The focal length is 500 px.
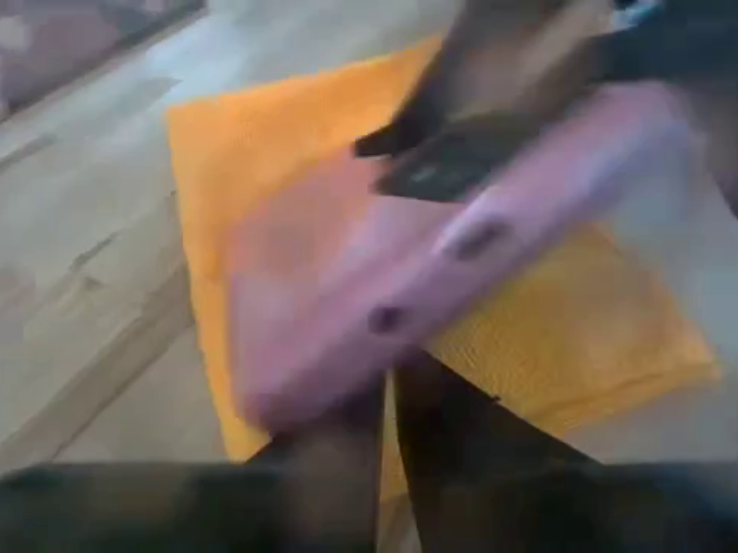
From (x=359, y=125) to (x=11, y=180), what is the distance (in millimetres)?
170

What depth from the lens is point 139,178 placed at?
232 millimetres

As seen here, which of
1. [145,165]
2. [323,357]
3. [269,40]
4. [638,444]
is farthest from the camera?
[269,40]

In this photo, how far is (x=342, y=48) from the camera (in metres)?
0.315

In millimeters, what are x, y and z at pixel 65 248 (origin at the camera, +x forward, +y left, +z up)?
(203, 128, 12)

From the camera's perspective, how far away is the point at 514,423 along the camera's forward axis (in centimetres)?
7.0

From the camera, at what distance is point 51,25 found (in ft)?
1.050

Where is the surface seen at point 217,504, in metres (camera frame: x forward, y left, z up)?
(0.035, 0.011, -0.016)

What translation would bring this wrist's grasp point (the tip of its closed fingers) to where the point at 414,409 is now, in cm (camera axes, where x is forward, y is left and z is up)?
(-2.5, -0.2, -0.2)

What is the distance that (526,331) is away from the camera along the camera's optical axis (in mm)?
181

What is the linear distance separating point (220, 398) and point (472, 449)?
0.388 feet

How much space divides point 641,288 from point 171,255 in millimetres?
185

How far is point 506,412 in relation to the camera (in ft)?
0.241

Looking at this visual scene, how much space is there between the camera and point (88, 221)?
0.213 m

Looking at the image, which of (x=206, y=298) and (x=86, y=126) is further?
(x=86, y=126)

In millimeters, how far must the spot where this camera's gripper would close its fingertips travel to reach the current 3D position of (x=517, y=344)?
83

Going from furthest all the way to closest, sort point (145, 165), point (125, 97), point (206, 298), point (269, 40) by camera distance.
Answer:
point (269, 40) → point (125, 97) → point (145, 165) → point (206, 298)

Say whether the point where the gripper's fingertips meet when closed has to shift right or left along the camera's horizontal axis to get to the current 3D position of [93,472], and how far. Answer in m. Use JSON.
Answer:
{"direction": "left", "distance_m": 0.025}

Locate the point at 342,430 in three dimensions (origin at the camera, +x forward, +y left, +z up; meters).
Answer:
(0.066, 0.004, -0.020)

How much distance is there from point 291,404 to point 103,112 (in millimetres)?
257

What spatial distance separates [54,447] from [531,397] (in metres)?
0.153

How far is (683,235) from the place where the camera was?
21.0 cm

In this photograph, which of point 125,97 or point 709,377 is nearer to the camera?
point 709,377

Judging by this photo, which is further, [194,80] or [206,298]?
[194,80]

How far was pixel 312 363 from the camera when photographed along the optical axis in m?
0.078

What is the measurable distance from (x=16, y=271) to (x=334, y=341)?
0.596ft

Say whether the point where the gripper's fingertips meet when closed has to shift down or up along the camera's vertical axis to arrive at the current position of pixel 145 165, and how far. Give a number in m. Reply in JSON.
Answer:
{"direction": "up", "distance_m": 0.075}
